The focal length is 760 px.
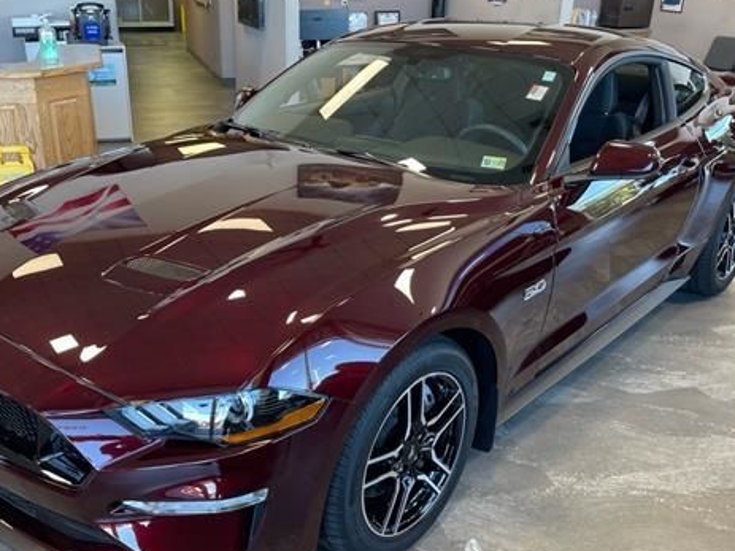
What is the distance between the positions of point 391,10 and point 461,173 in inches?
321

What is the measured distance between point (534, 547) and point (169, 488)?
1.17 meters

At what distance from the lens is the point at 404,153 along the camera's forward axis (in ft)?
8.22

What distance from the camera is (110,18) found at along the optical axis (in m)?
7.85

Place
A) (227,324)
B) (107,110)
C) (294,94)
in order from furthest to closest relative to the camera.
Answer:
(107,110), (294,94), (227,324)

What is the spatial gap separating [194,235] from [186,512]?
0.72 m

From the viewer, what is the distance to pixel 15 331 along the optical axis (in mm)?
1633

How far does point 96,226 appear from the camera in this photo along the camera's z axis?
200 cm

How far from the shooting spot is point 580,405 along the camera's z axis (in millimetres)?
2933

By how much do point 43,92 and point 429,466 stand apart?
3279 mm

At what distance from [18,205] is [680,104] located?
261 centimetres

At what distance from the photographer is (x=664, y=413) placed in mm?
2917

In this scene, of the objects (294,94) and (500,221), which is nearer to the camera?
(500,221)

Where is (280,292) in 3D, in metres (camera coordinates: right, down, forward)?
(-0.20, 0.04, 1.70)

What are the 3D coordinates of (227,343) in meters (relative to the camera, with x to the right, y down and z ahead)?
(-0.29, 0.14, 1.57)

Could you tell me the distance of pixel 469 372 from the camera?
2.10 m

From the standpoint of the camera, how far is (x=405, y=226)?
6.60 feet

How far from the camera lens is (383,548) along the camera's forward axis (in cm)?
198

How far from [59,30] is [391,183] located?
653 centimetres

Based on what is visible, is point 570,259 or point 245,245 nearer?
point 245,245

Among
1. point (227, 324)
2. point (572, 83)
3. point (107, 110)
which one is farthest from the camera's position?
point (107, 110)

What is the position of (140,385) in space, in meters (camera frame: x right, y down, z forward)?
(-0.45, 0.22, 1.49)

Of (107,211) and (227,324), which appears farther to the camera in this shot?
(107,211)
